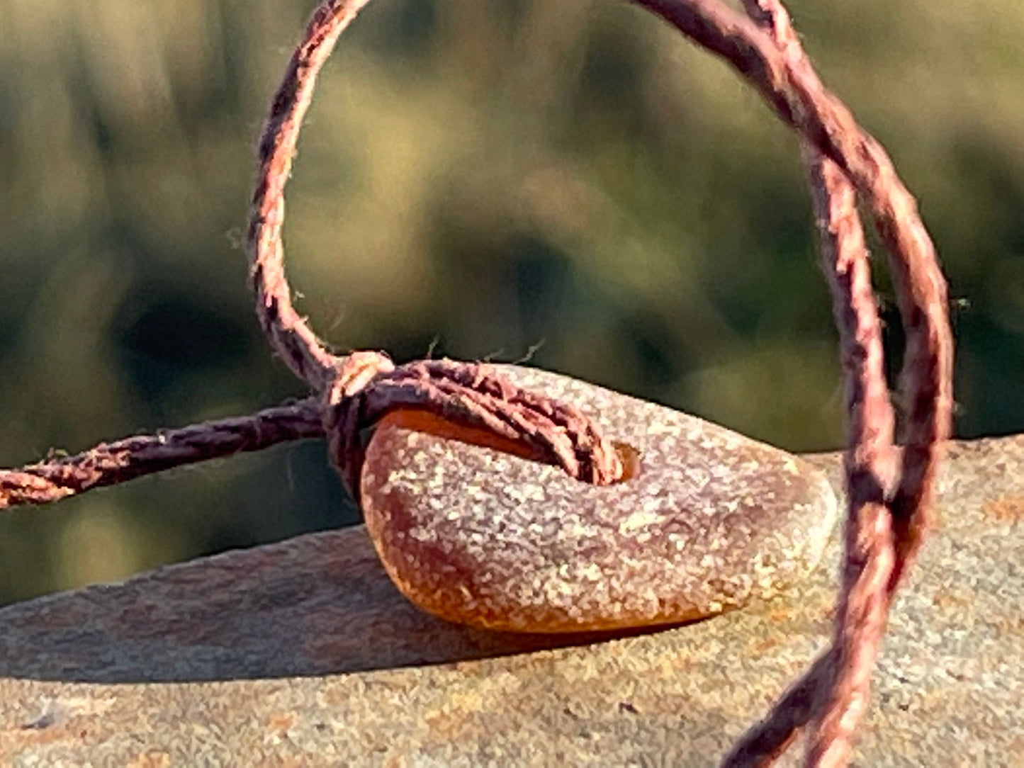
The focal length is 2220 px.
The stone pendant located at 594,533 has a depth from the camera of 10.4 cm.
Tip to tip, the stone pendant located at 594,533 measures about 2.2 cm.
